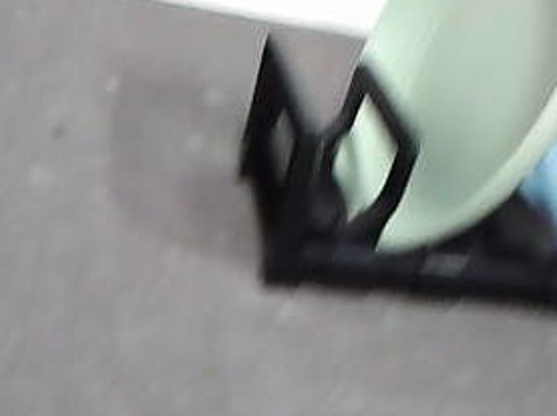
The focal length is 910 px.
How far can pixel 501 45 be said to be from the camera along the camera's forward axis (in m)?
0.450

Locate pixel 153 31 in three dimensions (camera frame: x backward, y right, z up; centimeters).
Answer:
(-69.1, -9.2, 13.0)

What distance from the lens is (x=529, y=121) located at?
379mm

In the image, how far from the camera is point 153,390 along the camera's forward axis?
34.0 centimetres

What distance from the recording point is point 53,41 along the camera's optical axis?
0.631 metres

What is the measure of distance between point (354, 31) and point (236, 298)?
45.2 cm

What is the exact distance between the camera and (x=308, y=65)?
2.320 feet

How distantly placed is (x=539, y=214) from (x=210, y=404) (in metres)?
0.244

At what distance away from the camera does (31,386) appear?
328 millimetres

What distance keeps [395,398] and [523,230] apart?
16.3 cm

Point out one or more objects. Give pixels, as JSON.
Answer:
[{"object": "plate rack", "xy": [318, 203]}]

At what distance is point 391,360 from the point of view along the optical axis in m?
0.392

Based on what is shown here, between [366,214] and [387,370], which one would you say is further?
[366,214]

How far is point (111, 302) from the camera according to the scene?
1.259ft

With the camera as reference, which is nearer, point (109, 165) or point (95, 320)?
point (95, 320)

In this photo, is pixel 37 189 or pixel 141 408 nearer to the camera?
pixel 141 408

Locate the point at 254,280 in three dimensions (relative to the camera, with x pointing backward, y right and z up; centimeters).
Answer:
(-42.5, -1.1, -3.4)

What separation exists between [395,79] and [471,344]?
0.551 ft
